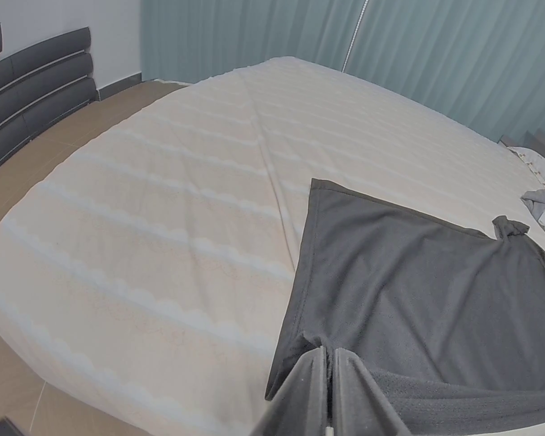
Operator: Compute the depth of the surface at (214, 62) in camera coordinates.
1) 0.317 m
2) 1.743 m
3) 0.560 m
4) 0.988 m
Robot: 2)
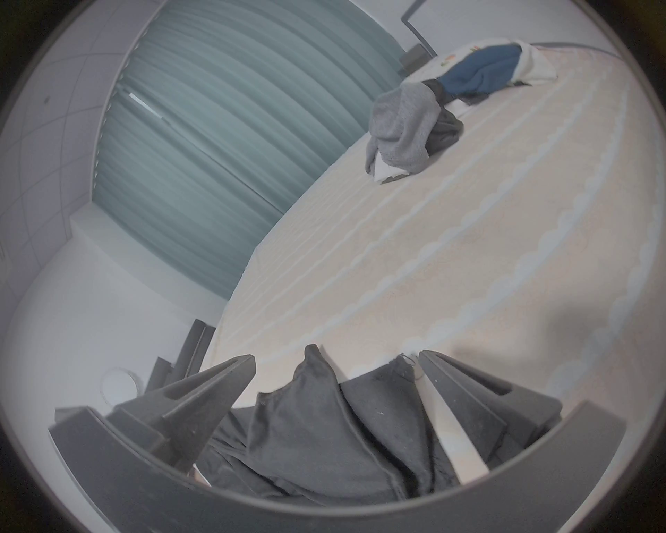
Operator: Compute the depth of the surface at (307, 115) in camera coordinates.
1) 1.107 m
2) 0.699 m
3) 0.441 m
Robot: 1)
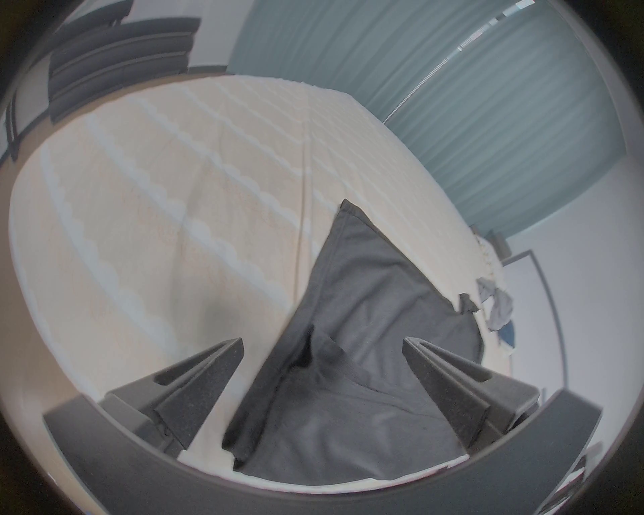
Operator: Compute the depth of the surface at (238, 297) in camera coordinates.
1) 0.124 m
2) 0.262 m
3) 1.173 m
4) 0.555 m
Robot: 1)
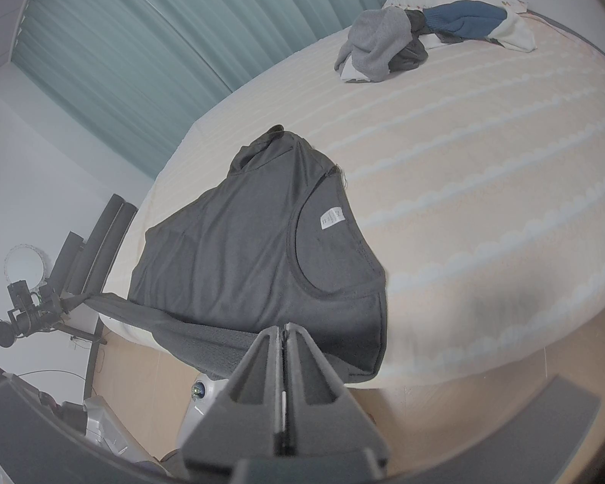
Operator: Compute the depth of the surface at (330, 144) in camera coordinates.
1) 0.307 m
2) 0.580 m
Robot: 1)
